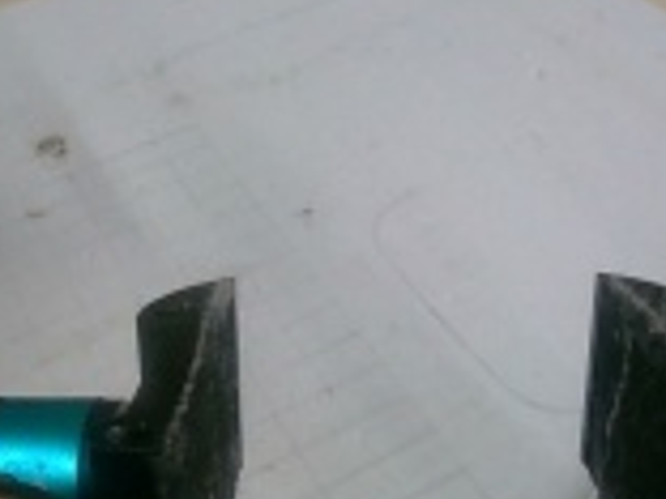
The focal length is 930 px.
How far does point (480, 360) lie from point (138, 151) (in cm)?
22.5

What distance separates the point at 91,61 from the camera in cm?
56.0

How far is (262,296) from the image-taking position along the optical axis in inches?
15.84

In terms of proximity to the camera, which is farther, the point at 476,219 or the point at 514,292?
the point at 476,219

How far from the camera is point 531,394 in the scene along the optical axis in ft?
1.145

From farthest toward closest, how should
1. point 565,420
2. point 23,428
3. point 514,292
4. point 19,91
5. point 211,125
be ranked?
point 19,91
point 211,125
point 514,292
point 565,420
point 23,428

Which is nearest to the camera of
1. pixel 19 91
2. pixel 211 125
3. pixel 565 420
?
pixel 565 420

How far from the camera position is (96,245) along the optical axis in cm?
43.9

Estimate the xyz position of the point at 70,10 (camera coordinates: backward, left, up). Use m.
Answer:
(-0.610, 0.170, 0.154)

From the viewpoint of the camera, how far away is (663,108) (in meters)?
0.468

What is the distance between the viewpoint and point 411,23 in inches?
21.71

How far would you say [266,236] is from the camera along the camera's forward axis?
429 millimetres

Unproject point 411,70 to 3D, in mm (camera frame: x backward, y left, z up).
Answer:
(-517, -43, 97)

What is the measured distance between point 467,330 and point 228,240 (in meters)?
0.122

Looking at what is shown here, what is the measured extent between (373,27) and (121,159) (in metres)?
0.171

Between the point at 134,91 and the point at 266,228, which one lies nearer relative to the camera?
the point at 266,228

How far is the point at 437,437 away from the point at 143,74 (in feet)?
0.997

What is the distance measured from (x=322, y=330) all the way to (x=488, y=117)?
16.1 centimetres

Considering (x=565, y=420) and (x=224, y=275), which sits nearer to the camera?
(x=565, y=420)

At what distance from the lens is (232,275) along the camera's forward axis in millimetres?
414

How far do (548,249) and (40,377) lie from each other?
22.2cm

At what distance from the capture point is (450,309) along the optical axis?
0.385 meters

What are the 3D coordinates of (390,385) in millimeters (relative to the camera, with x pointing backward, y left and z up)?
(-358, -22, -53)
